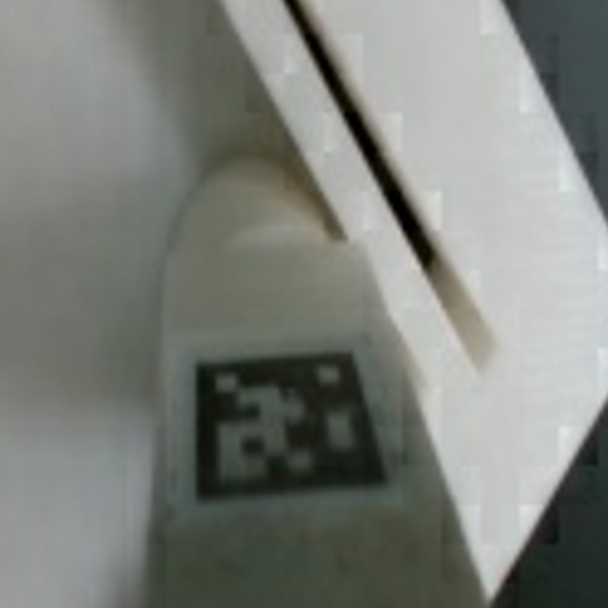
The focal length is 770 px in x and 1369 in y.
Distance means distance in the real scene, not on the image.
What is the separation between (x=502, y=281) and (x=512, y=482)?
0.068 feet

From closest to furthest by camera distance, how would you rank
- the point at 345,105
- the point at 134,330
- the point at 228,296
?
the point at 228,296 → the point at 345,105 → the point at 134,330

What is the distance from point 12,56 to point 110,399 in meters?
0.040

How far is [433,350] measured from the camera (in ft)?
0.425

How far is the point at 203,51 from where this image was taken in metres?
0.140

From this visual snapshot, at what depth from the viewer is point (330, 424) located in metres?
0.085

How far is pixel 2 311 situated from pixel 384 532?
0.091 metres

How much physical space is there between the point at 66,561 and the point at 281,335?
0.075 meters

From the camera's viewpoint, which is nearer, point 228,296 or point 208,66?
point 228,296

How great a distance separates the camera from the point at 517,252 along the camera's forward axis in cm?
12.9

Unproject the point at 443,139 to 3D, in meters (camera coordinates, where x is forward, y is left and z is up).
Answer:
(0.123, -0.022, 0.014)

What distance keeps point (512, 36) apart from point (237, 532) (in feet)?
0.235

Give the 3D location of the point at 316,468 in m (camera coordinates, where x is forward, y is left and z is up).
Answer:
(0.081, -0.001, -0.010)

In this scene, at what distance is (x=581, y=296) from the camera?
133mm

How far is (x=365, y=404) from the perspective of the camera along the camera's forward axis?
88 mm

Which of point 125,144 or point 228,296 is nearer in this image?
point 228,296

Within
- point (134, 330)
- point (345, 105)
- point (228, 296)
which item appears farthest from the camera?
point (134, 330)

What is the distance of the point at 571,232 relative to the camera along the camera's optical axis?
0.131 m

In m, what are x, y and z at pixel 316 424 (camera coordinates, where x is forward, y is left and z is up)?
(0.085, -0.001, -0.007)

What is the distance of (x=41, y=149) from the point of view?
0.448ft

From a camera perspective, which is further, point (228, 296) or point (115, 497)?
point (115, 497)

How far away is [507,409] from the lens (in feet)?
0.439
